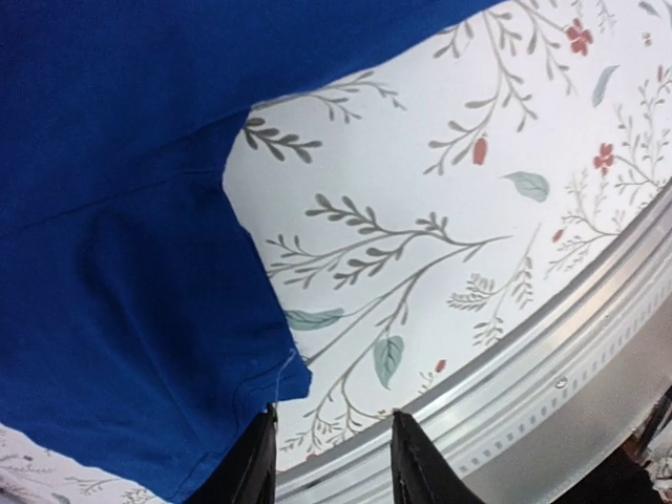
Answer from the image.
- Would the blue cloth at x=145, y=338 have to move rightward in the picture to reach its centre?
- Yes
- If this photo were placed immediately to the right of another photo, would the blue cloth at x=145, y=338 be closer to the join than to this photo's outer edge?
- Yes
